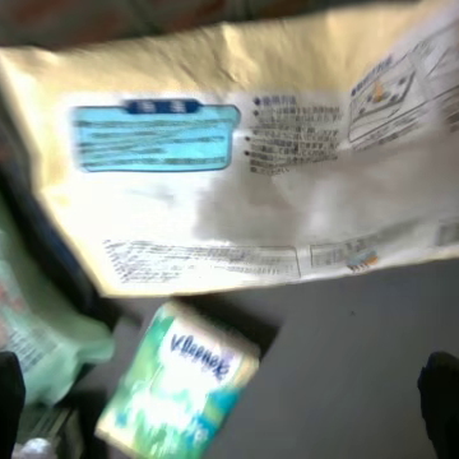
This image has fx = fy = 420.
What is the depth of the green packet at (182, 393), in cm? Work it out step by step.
Physical size ~ 5.5 cm
Endpoints: (131, 366), (225, 417)
Apparent size = sqrt((225 - 131)**2 + (417 - 366)**2) = 107 px
Depth = focal length * physical size / apparent size = 420 * 5.5 / 107 = 21.6 cm
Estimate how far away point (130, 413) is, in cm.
21.5
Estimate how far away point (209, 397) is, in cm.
20.9
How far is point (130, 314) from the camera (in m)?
0.22
